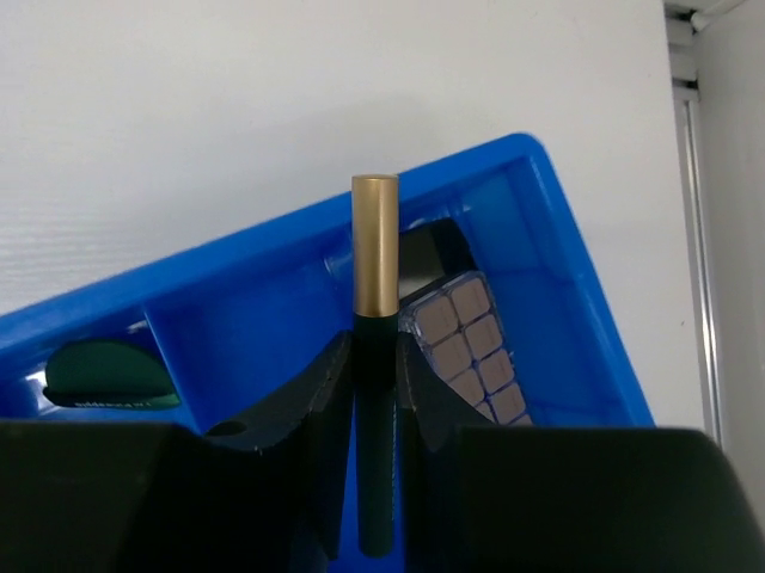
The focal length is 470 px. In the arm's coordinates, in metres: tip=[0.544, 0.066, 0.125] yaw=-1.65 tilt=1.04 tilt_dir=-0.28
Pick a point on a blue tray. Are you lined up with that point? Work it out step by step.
Blue tray: at (237, 310)
Where the gripper would land if it went straight down: (374, 343)
Gap right in the image ~ -0.042 m
Gap up in the image ~ 0.016 m
Image right, in the arm's axes = (cos(yaw), sin(yaw)) = (cos(-1.65), sin(-1.65)) = (-0.079, -0.997)
Image up, in the arm's axes = (-sin(yaw), cos(yaw)) = (0.997, -0.079)
Move = gap right * image right + gap up * image up = -0.042 * (-0.079, -0.997) + 0.016 * (0.997, -0.079) = (0.019, 0.041) m
Target = tip + move = (0.544, 0.066) + (0.019, 0.041) = (0.563, 0.107) m
Length of the move = sqrt(0.019**2 + 0.041**2) = 0.045 m
Lined up (within 0.02 m)? 0.045 >= 0.02, so no
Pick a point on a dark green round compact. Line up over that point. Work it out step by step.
Dark green round compact: at (89, 373)
Where the gripper would land if it went straight down: (374, 343)
Gap right in the image ~ -0.095 m
Gap up in the image ~ -0.012 m
Image right, in the arm's axes = (cos(yaw), sin(yaw)) = (cos(-1.65), sin(-1.65)) = (-0.079, -0.997)
Image up, in the arm's axes = (-sin(yaw), cos(yaw)) = (0.997, -0.079)
Move = gap right * image right + gap up * image up = -0.095 * (-0.079, -0.997) + (-0.012) * (0.997, -0.079) = (-0.004, 0.096) m
Target = tip + move = (0.544, 0.066) + (-0.004, 0.096) = (0.540, 0.162) m
Length of the move = sqrt((-0.004)**2 + 0.096**2) = 0.096 m
Lined up to begin with (within 0.02 m)? 0.096 >= 0.02, so no
